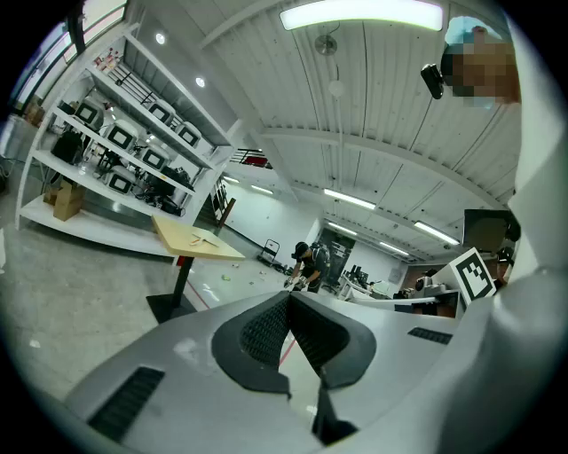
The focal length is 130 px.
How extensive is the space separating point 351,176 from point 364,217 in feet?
6.774

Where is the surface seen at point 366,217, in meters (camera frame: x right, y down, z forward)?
(2.657, -0.263, 4.057)

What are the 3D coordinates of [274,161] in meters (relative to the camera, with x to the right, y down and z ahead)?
(-0.279, -1.619, 3.203)

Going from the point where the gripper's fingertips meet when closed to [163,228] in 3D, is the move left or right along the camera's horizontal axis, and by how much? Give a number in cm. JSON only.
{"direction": "left", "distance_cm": 77.7}

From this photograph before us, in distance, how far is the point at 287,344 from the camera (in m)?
1.223

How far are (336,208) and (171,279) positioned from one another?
189.17 inches

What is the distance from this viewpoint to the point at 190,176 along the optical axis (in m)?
1.817

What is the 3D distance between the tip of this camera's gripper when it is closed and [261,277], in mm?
3136

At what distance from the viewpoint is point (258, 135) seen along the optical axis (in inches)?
95.75

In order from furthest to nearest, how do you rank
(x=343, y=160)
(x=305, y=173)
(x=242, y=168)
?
(x=242, y=168) → (x=305, y=173) → (x=343, y=160)

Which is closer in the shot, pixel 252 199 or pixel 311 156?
pixel 311 156

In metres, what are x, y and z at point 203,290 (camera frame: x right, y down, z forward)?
(-1.009, 0.800, 1.410)

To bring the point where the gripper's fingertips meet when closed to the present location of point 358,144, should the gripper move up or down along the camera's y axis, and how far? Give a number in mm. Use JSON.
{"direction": "up", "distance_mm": 1213}

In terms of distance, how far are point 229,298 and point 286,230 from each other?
372.6 cm

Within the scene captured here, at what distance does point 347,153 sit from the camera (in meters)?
2.112

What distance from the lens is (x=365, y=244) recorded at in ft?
17.424

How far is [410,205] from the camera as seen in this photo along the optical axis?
231.0 cm

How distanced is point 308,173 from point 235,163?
3977 mm

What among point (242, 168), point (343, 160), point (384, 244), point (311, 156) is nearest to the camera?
point (343, 160)

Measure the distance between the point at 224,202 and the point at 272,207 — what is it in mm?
2043

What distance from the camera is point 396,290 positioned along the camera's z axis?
4.444 metres

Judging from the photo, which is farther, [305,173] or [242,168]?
[242,168]

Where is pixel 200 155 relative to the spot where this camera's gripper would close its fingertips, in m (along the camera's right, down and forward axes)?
(-1.010, -0.876, 1.204)

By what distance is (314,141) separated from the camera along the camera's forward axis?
2.009m

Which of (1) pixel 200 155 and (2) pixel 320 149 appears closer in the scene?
(1) pixel 200 155

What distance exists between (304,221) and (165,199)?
168.69 inches

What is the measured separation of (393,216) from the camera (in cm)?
297.6
